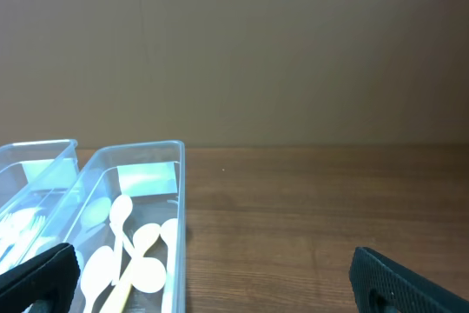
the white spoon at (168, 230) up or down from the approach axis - Down.
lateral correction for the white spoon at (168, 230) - Left.
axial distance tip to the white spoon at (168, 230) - 22.8 cm.
